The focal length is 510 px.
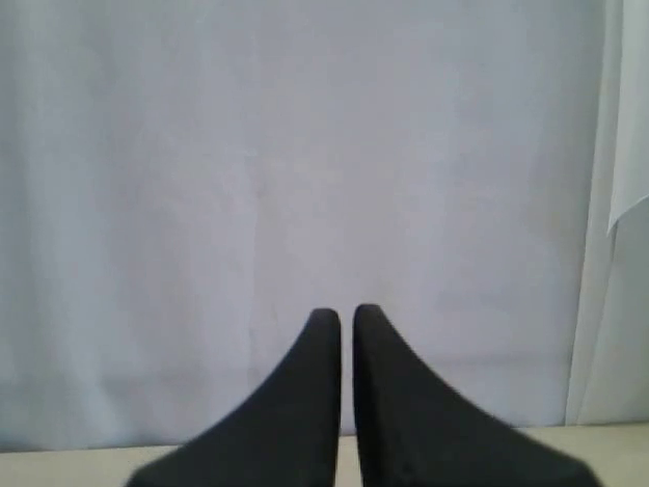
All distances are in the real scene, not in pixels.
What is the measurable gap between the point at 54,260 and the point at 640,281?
81.4 cm

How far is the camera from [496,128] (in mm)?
678

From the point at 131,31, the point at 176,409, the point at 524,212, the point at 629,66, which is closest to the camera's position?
the point at 629,66

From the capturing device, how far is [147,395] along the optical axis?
2.547ft

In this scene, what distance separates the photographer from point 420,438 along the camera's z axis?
0.064 meters

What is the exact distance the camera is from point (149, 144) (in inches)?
27.04

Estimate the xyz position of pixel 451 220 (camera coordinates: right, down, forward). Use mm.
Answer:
(176, -32, 709)

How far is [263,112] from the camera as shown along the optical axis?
0.675 m

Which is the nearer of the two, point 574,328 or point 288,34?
point 288,34

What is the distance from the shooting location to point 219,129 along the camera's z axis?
0.681 meters

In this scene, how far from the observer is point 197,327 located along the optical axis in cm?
75.0

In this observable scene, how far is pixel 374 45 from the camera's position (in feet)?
2.147

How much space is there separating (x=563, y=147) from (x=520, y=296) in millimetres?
213

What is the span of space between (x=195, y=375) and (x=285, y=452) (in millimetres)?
750

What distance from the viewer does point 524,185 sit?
0.696 meters

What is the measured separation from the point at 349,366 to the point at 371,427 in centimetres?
69.1

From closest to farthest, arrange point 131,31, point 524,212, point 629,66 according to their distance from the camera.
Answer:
point 629,66
point 131,31
point 524,212

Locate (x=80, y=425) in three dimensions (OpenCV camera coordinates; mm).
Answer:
(-366, 272, 788)

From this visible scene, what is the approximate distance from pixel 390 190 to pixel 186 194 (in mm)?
281

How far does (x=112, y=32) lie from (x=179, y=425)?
1.847ft

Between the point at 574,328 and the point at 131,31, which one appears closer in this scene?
the point at 131,31

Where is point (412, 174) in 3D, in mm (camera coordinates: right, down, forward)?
(120, -94, 694)

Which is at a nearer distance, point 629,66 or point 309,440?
point 309,440
